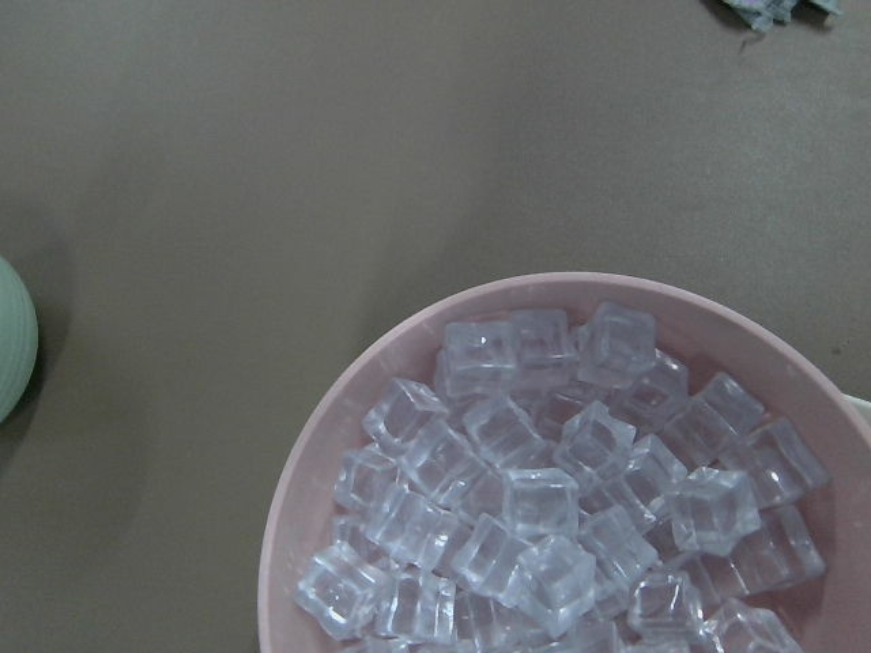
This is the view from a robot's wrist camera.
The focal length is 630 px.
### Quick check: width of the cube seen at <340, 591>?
2.9 centimetres

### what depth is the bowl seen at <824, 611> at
21.4 centimetres

